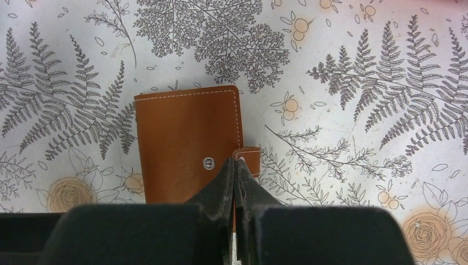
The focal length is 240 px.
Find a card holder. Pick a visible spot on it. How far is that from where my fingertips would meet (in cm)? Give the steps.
Where the fingertips would meet: at (235, 164), depth ≈ 14.9 cm
Card holder: at (189, 120), depth ≈ 16.6 cm
Ahead = object depth - fingertip depth = 16.6 - 14.9 = 1.7 cm
Right of the fingertips ≈ -3.2 cm
Down from the fingertips ≈ -2.9 cm
Total distance = sqrt(ahead^2 + right^2 + down^2) = sqrt(1.7^2 + (-3.2)^2 + (-2.9)^2) = 4.6 cm
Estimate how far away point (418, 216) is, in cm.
19.2
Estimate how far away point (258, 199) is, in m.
0.085
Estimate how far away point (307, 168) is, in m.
0.189
